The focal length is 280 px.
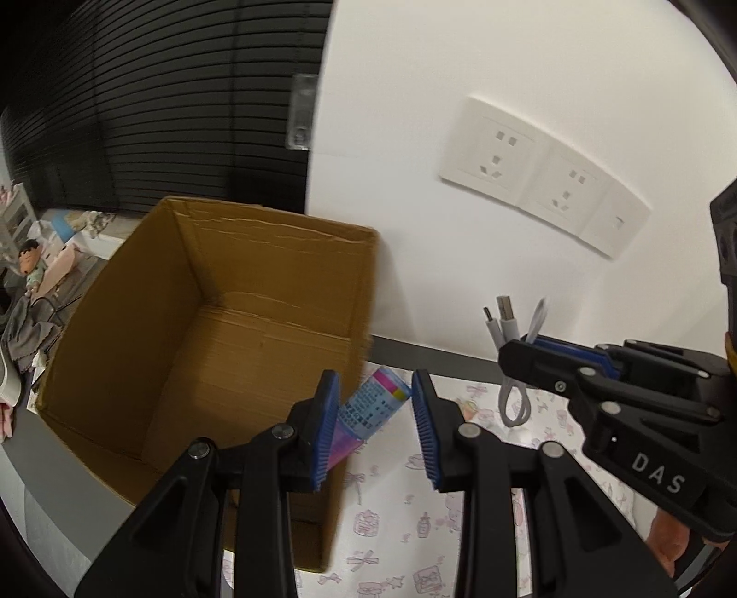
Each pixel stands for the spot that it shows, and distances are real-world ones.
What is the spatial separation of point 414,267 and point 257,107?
266 mm

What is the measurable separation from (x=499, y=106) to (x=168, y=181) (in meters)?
0.440

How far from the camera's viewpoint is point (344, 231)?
11.08 inches

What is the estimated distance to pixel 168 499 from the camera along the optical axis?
0.148 feet

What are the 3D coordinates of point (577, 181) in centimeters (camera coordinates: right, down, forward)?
(20.0, -12.1, 19.9)

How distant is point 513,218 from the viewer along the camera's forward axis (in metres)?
0.255

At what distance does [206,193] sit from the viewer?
336mm

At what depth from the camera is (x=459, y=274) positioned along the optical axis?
330mm

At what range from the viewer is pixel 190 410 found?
31.6 cm

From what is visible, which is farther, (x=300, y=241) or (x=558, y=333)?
(x=558, y=333)

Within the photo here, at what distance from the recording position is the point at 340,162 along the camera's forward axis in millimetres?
243

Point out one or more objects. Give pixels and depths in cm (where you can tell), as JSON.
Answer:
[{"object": "open brown cardboard box", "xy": [207, 322], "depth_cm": 40.1}, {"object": "coiled white USB cable", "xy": [514, 409]}]

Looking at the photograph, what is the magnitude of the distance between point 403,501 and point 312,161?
41.4 centimetres

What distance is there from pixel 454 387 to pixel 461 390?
1.2 cm

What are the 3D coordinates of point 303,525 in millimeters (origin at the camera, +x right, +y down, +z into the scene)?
(-80, 262, 259)

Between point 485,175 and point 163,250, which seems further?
point 163,250

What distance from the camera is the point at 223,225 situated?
0.295m

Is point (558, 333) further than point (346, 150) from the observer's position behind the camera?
Yes
